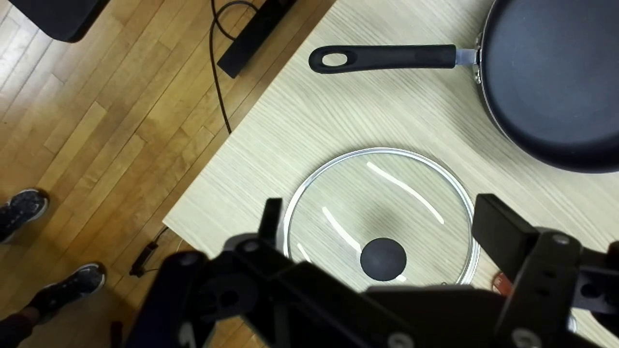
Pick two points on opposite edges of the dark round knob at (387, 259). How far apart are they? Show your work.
True span ~ 5.7 cm
Endpoints: (360, 259), (405, 259)
Apparent span = 405 - 360 = 45 px
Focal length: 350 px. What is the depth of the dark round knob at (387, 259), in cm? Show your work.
Depth = focal length * true span / apparent span = 350 * 5.7 / 45 = 44.3 cm
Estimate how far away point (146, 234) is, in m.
1.437
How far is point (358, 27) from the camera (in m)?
0.466
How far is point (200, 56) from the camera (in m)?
1.274
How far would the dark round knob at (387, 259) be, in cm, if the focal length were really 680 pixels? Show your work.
Depth = focal length * true span / apparent span = 680 * 5.7 / 45 = 86.1 cm
